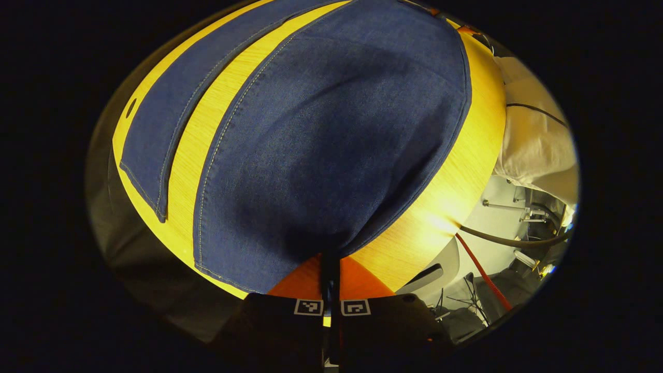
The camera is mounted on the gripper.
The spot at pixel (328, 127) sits 5 in from the camera.
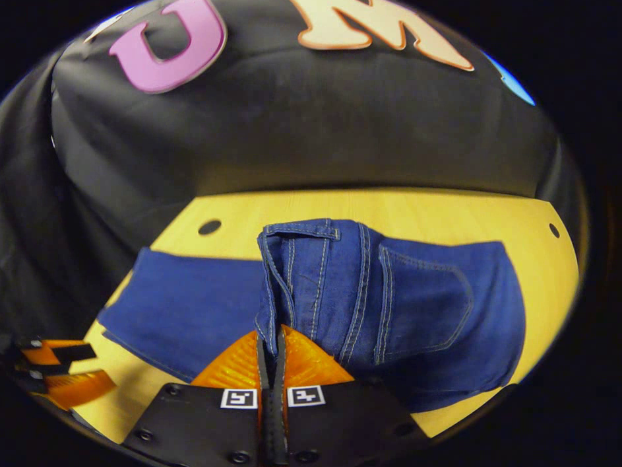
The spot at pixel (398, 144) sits 13 in from the camera.
